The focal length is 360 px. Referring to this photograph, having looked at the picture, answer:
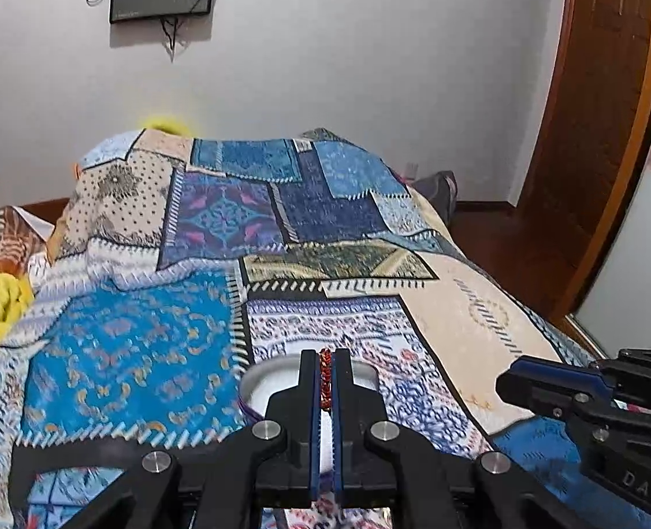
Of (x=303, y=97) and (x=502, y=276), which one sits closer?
(x=303, y=97)

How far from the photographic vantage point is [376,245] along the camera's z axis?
0.537m

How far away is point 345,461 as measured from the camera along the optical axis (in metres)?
0.070

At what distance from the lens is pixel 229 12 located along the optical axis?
110.1 cm

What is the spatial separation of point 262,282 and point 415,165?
161.4cm

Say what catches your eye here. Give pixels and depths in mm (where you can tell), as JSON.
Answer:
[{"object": "wooden door", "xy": [604, 100], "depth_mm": 1263}, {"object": "red-and-gold beaded bangle", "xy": [324, 377]}]

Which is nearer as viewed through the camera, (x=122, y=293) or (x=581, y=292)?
(x=122, y=293)

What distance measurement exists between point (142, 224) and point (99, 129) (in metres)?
1.028

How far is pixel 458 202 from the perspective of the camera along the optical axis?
2.031 metres

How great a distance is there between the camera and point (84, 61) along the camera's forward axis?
3.256 ft

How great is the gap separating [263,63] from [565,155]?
1655 millimetres

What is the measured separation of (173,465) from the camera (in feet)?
0.205

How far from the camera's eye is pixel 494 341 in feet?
1.158

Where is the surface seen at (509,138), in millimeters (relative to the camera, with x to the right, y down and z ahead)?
(1123, -774, 1863)

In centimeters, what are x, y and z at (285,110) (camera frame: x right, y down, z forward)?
(-17.5, -66.3, 142.5)

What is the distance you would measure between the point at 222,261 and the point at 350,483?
44.3 centimetres

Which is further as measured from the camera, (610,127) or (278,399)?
(610,127)

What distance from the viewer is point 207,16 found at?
1082 millimetres
